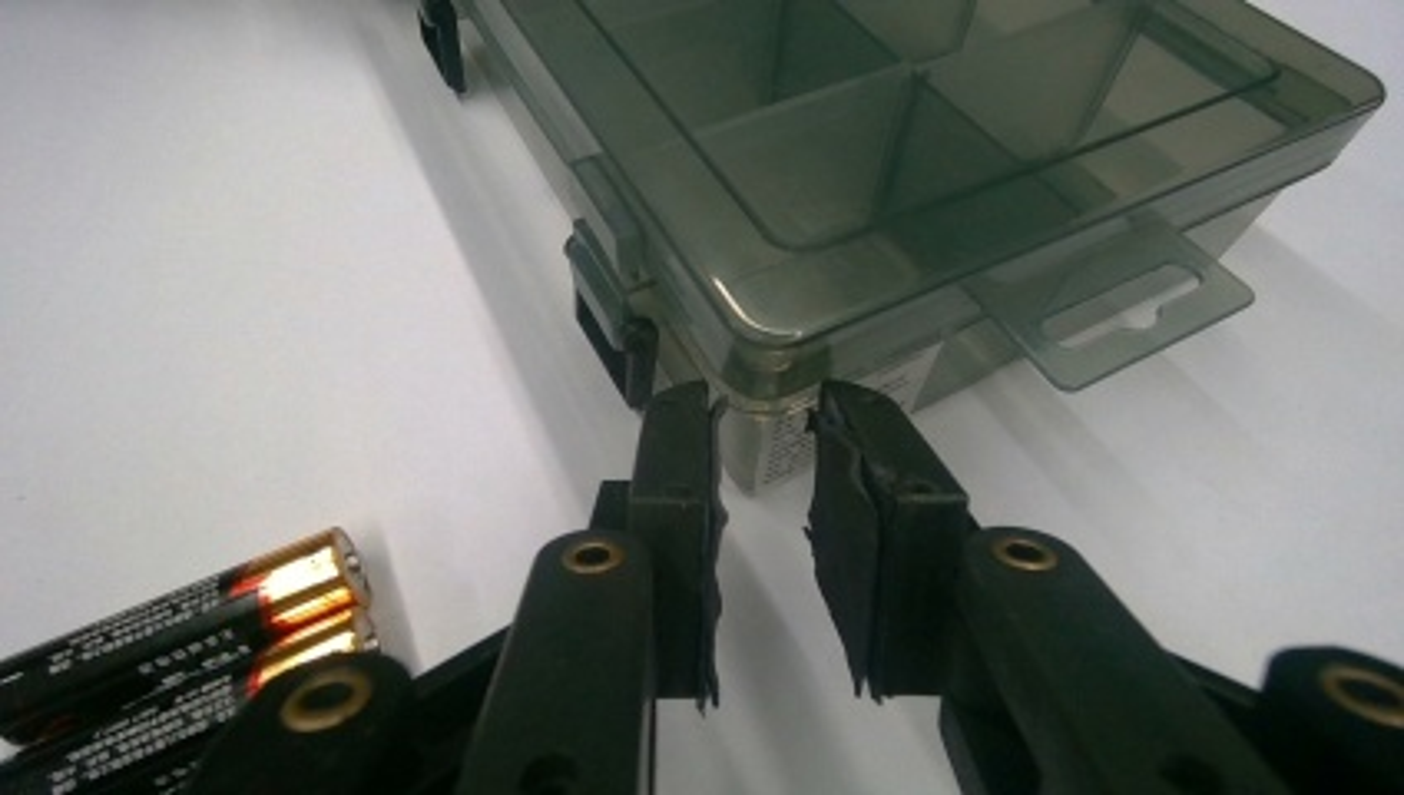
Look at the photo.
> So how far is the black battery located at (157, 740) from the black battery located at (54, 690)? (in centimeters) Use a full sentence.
The black battery located at (157, 740) and the black battery located at (54, 690) are 1.8 cm apart.
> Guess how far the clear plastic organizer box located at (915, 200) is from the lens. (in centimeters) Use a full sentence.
Along the camera's viewing axis, the clear plastic organizer box located at (915, 200) is 11.4 cm out.
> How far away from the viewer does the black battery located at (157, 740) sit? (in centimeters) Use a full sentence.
The depth of the black battery located at (157, 740) is 9.8 cm.
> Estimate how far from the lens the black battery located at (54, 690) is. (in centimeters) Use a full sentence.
Looking through the camera, the black battery located at (54, 690) is about 10.2 cm away.
